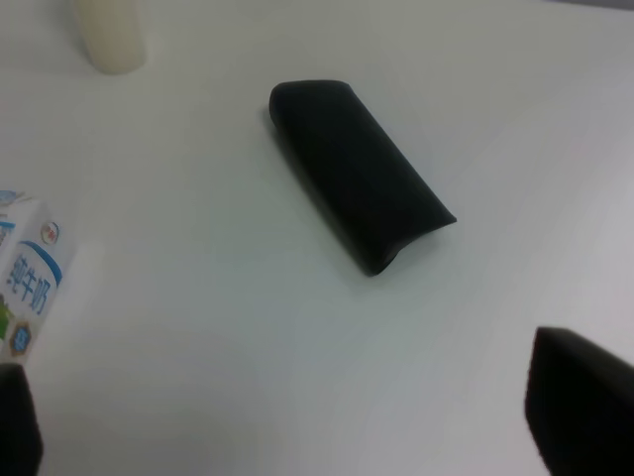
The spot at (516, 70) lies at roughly 22.1in from the camera.
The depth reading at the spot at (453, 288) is 16.9in.
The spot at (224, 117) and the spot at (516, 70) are 10.6in apart.
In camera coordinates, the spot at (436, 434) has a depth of 14.6in.
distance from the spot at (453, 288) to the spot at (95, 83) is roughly 14.4in
